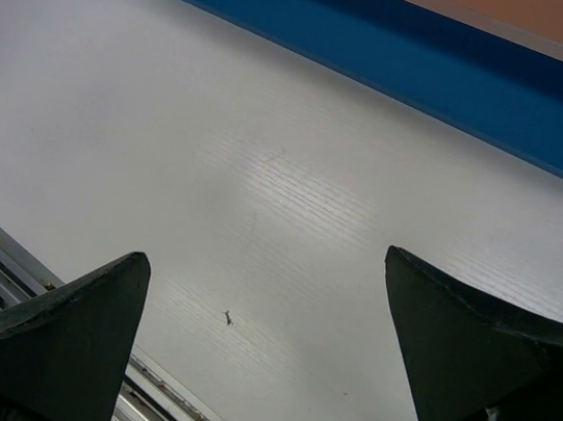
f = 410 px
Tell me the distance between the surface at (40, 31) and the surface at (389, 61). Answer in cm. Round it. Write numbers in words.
Forty-one centimetres.
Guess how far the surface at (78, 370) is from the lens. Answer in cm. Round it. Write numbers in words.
Ten centimetres.
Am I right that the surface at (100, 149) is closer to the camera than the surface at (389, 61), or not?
No.
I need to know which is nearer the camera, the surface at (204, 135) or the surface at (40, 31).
The surface at (204, 135).
